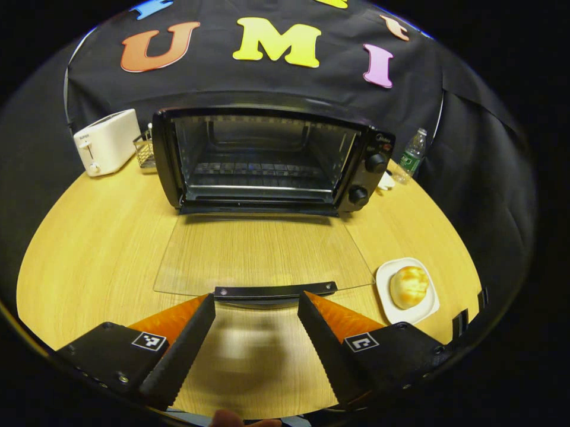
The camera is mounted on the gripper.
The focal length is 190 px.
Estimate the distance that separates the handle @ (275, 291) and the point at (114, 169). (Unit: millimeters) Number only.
463

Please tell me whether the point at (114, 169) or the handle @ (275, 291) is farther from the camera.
point at (114, 169)

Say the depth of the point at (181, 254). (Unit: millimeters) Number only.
220

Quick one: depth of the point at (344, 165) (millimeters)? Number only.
258

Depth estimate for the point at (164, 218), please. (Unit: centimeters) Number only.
25.6

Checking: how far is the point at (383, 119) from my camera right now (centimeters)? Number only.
64.0

